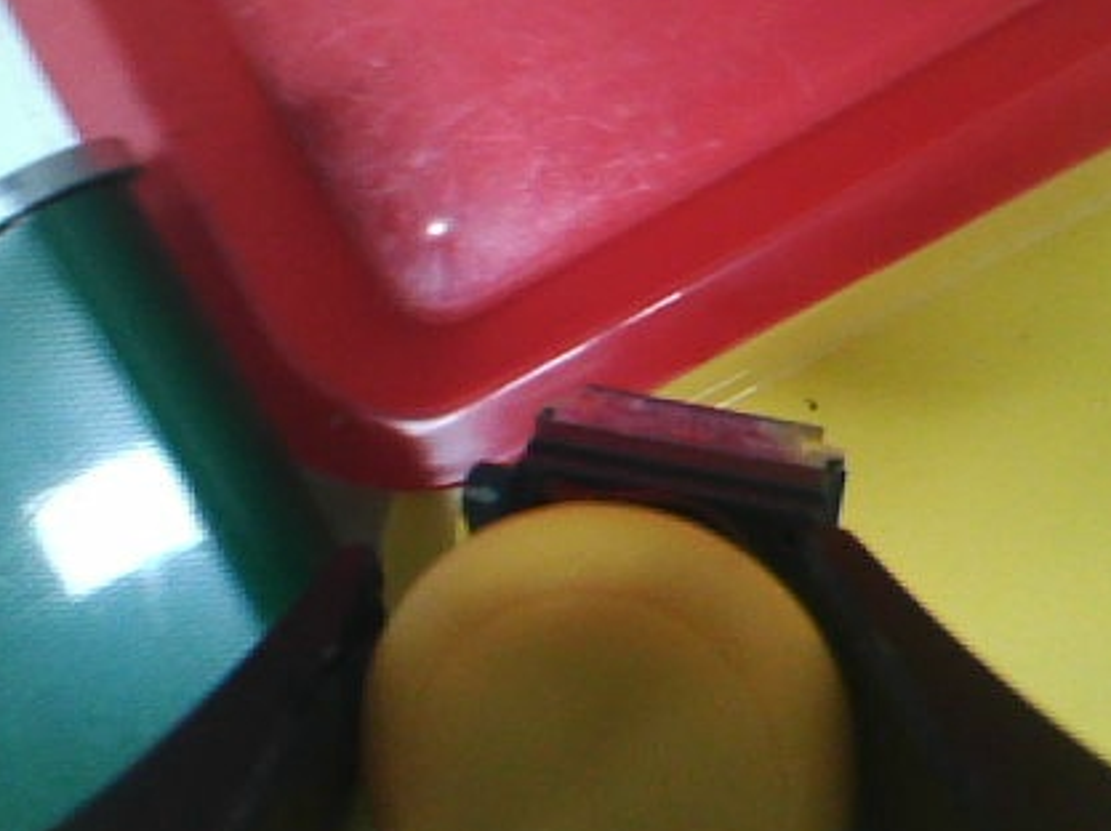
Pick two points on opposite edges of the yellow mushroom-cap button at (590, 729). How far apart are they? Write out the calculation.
True size ~ 3.4 cm
Endpoints: (366, 729), (848, 729)
Size in the image = 848 - 366 = 482 px
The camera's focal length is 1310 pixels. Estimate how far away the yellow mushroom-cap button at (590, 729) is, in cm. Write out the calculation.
Distance = focal length * true size / size in the image = 1310 * 3.4 / 482 = 9.2 cm
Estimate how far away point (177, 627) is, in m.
0.173
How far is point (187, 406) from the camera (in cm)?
17.6
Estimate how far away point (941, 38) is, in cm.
22.4
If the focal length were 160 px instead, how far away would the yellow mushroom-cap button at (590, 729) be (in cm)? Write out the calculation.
Distance = focal length * true size / size in the image = 160 * 3.4 / 482 = 1.1 cm
